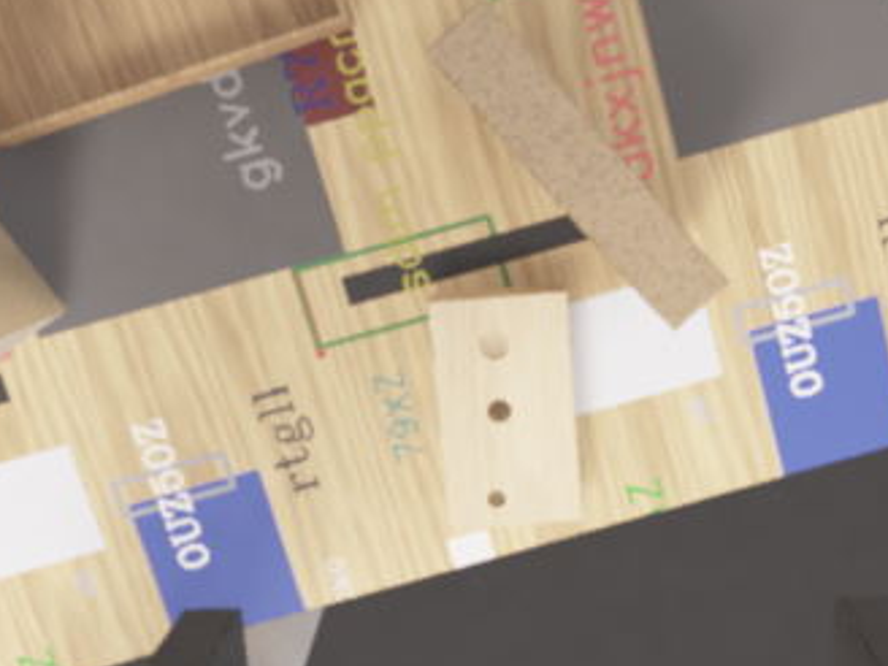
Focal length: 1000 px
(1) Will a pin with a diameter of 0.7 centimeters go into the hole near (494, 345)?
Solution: Yes.
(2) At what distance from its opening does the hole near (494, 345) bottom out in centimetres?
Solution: 0.4 centimeters.
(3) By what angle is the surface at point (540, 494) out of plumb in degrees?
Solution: 90°.
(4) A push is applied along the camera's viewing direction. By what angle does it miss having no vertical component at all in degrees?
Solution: 78°.
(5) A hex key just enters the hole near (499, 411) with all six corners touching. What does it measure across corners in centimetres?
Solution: 1.0 centimeters.
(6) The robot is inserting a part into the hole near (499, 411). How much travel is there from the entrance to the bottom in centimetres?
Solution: 1.1 centimeters.
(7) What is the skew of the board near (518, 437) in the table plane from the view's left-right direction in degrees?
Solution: 85°.
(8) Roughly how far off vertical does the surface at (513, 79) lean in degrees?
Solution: 90°.
